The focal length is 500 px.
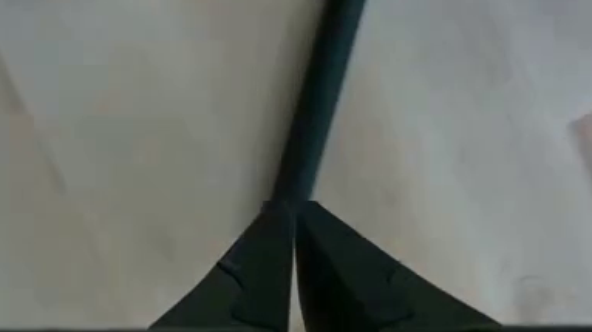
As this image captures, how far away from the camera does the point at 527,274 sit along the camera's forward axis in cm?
15.1

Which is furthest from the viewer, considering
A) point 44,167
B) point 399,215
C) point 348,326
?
point 399,215

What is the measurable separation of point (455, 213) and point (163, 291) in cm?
8.2

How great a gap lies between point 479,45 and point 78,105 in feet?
0.356

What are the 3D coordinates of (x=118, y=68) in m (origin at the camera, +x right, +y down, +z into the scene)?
(-0.044, -0.024, 0.121)

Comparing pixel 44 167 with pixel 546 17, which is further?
pixel 546 17

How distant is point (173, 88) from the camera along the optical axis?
125 millimetres

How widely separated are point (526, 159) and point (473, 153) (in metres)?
0.016

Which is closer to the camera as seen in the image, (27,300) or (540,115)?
(27,300)

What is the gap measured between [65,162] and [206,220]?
1.49 inches

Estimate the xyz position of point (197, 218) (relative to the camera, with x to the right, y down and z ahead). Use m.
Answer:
(-0.026, 0.013, 0.128)

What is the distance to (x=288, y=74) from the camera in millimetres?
131

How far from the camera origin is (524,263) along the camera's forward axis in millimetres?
150

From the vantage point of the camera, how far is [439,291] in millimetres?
70

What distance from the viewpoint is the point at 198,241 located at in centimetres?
12.9

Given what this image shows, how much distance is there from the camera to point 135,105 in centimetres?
12.3

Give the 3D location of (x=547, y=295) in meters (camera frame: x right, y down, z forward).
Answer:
(0.072, 0.037, 0.153)

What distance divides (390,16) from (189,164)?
0.218 ft

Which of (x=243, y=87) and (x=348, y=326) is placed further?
(x=243, y=87)

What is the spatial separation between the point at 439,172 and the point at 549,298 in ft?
0.167

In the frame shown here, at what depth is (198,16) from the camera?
125 mm

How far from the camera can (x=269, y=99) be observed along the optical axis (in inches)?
5.13

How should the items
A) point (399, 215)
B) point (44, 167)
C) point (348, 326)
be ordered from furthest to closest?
point (399, 215) > point (44, 167) > point (348, 326)
